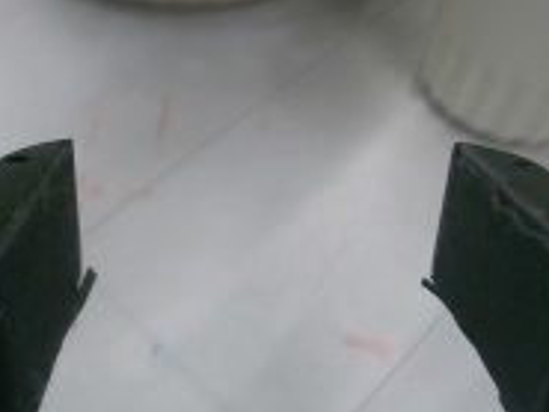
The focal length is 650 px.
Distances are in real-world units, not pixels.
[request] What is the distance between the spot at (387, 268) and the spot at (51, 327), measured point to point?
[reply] 12.0cm
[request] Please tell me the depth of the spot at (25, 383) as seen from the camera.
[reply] 8.2cm
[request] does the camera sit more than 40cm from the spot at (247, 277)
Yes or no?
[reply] no
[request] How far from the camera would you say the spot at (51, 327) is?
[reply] 9.4cm
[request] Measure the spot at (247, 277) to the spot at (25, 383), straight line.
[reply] 10.8cm
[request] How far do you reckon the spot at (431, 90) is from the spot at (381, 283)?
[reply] 7.5cm
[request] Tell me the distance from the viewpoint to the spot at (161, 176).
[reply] 20.6cm
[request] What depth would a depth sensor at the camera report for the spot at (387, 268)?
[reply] 19.3cm
